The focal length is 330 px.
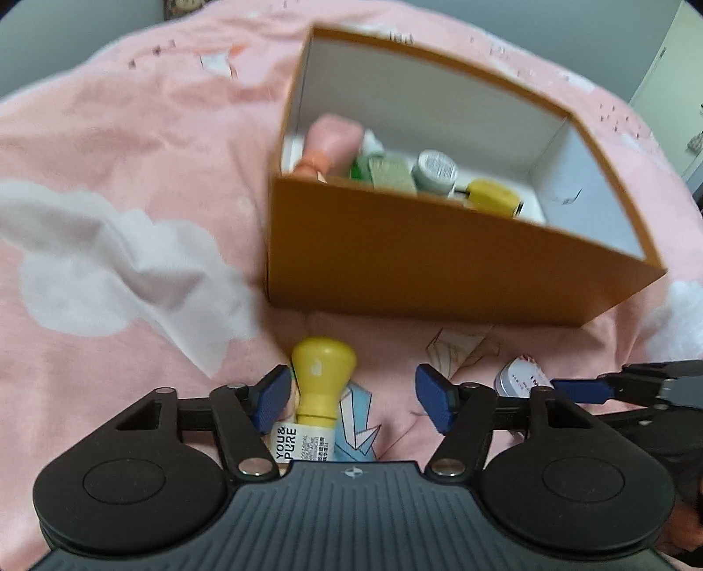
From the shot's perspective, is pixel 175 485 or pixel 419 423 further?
pixel 419 423

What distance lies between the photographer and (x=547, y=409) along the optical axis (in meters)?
0.083

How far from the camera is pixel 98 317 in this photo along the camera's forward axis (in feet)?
0.355

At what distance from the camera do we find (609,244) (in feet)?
0.786

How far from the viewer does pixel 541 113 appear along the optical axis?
11.03 inches

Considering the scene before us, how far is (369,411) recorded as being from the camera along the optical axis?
0.197 metres

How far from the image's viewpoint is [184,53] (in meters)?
0.317

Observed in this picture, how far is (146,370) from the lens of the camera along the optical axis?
111mm

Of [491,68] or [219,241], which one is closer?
[219,241]

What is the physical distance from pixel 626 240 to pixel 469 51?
0.483 meters

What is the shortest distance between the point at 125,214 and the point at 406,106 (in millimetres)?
276

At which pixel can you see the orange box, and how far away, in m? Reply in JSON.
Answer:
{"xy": [439, 268], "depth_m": 0.173}

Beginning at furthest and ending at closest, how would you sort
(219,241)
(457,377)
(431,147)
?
(431,147), (457,377), (219,241)

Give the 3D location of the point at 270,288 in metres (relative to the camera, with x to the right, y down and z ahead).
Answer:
(-0.049, -0.003, 0.191)

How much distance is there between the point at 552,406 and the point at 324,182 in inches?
4.38

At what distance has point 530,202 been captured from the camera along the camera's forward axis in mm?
337

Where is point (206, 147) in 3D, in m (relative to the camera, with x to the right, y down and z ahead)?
(-0.103, -0.103, 0.198)

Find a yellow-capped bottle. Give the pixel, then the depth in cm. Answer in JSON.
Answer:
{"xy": [318, 388], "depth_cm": 17.7}

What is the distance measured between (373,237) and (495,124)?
268 mm
